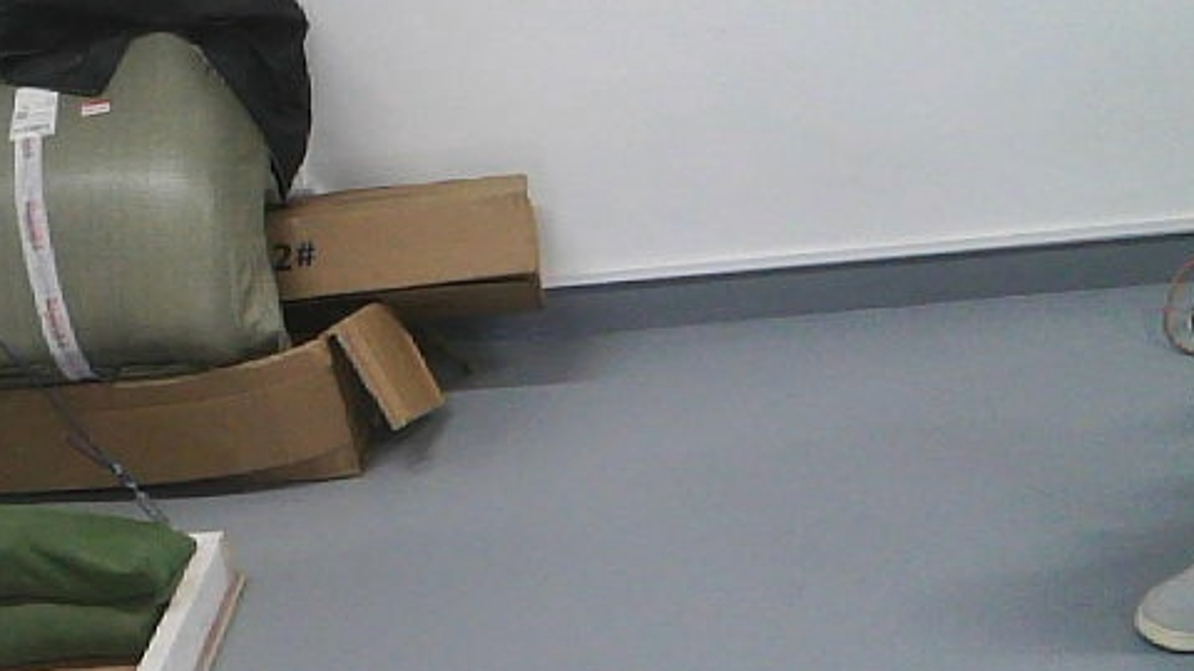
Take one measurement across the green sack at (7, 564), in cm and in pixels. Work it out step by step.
Physical size ≈ 13.6 cm
Opposite edges: (6, 505), (9, 599)
Size in pixels = √((9 - 6)² + (599 - 505)²) = 94 px
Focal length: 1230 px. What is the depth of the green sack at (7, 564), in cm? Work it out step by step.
Distance = focal length × physical size / size in pixels = 1230 × 13.6 / 94 = 178.0 cm
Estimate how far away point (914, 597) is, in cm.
162.7
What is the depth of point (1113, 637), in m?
1.511
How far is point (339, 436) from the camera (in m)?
2.078
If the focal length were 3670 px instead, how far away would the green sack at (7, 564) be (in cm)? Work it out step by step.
Distance = focal length × physical size / size in pixels = 3670 × 13.6 / 94 = 531.0 cm
